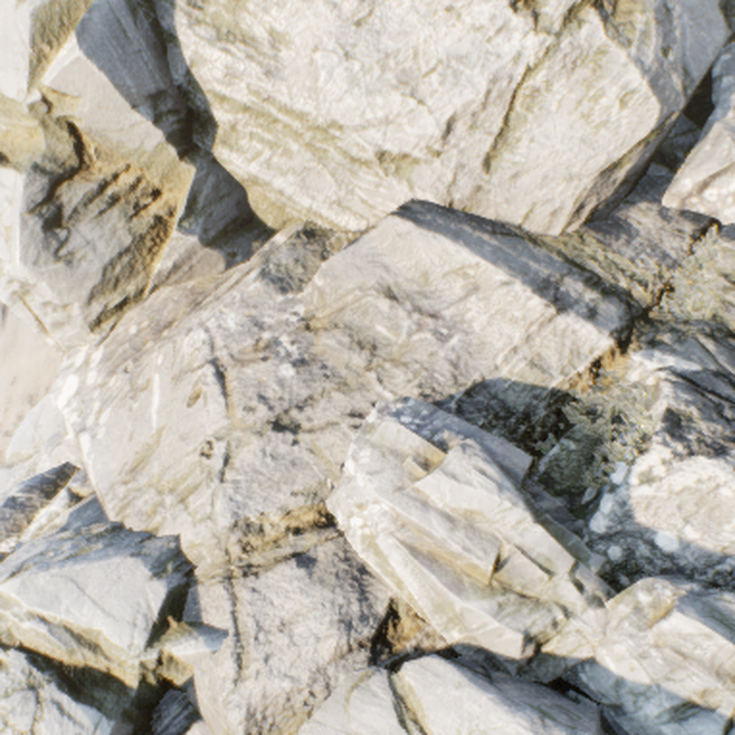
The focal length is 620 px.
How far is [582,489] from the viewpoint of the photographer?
31.0 feet

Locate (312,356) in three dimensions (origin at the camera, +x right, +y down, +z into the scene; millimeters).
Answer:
(-1130, -132, 12198)

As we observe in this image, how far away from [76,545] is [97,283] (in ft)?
24.5

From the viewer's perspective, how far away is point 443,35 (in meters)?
13.0

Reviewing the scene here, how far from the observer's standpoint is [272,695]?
801 cm

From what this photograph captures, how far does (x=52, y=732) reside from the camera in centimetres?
799

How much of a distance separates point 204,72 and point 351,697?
13353 mm

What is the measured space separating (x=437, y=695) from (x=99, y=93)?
546 inches

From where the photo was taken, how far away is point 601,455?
955cm

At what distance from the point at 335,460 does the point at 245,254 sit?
6.81 meters

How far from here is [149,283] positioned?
16.1 m

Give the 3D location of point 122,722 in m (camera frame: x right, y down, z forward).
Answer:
(-3.65, 5.27, 8.15)

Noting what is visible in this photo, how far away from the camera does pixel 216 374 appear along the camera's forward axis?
12.4 metres

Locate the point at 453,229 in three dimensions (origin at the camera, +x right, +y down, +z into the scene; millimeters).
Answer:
(1585, -2561, 12839)

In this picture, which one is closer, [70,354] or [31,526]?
[31,526]

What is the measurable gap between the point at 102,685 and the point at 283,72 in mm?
12452

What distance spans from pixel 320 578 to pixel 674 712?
4837mm

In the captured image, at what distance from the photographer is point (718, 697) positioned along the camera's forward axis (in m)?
6.70

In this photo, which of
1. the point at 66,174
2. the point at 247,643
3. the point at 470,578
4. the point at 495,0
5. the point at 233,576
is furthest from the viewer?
the point at 66,174

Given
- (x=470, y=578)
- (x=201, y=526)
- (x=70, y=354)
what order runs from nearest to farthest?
1. (x=470, y=578)
2. (x=201, y=526)
3. (x=70, y=354)

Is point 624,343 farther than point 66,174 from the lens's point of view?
No

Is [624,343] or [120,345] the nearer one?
[624,343]

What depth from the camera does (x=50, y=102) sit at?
48.2 ft
